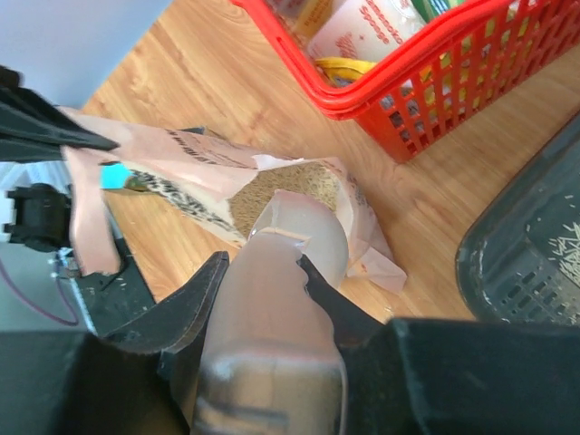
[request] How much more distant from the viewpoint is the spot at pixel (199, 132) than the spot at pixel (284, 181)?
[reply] about 26.2 cm
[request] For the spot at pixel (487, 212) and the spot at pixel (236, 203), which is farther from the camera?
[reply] the spot at pixel (487, 212)
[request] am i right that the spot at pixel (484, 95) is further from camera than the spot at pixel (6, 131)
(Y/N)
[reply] Y
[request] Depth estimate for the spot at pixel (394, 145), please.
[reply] about 37.4 cm
